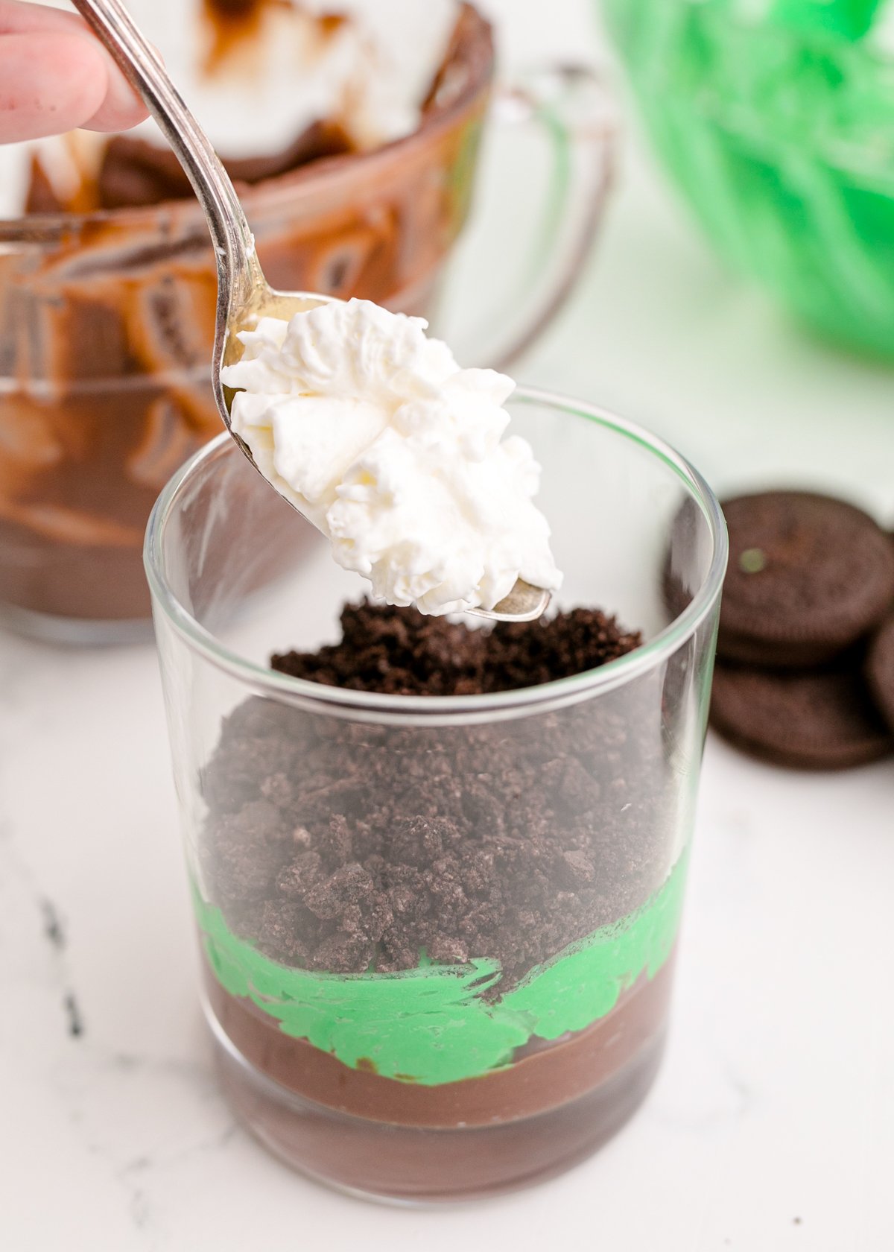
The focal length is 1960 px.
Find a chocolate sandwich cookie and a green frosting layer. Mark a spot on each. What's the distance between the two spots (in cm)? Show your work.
Chocolate sandwich cookie: at (799, 716), depth ≈ 37.2 cm
Green frosting layer: at (447, 998), depth ≈ 26.4 cm
Gap across the image ≈ 7.5 cm
Depth gap = 37.2 - 26.4 = 10.8 cm
Straight-line distance = sqrt(gap across the image^2 + depth gap^2) = sqrt(7.5^2 + 10.8^2) = 13.1 cm
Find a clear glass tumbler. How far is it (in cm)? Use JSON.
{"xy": [502, 760], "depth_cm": 25.7}
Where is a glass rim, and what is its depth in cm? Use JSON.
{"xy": [454, 703], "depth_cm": 24.3}
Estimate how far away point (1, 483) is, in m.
0.358
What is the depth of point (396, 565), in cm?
26.6
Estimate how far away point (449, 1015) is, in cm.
26.6
